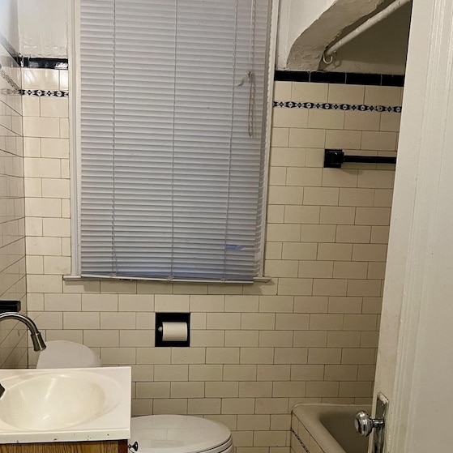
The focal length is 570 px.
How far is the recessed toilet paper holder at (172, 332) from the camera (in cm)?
274.6
